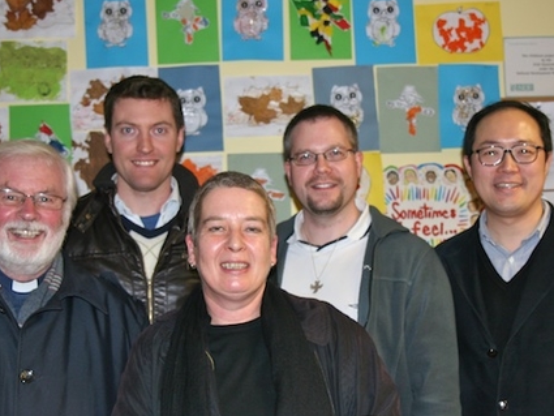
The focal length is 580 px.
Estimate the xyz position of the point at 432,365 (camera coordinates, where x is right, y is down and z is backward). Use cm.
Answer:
(49, 50, -183)

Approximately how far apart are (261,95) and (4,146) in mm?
1325

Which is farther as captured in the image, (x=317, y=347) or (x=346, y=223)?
(x=346, y=223)

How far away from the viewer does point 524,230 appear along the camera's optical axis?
2.12 meters

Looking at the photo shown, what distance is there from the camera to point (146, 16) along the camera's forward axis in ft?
9.36

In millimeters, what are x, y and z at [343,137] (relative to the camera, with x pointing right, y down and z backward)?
(238, -252, -2104)

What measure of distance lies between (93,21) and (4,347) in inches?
69.2

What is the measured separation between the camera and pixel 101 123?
111 inches

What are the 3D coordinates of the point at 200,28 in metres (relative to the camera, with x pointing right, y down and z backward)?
(-0.38, -0.88, -2.86)

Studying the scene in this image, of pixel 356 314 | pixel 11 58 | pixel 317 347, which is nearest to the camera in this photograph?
pixel 317 347

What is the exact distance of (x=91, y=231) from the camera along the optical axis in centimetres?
220

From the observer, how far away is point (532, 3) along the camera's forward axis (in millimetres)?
3002

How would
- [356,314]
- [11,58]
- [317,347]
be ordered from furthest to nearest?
[11,58] → [356,314] → [317,347]

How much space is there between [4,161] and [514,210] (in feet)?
5.69

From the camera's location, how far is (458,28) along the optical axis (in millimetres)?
2937

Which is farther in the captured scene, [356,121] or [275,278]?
[356,121]

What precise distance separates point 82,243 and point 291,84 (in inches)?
51.5

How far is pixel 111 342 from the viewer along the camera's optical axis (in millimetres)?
1799

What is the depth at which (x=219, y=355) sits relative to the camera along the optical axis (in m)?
1.59

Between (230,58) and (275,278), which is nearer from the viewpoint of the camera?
(275,278)

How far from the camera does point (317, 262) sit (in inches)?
82.8

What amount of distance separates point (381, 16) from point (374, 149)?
25.9 inches

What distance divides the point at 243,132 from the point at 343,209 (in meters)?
0.95
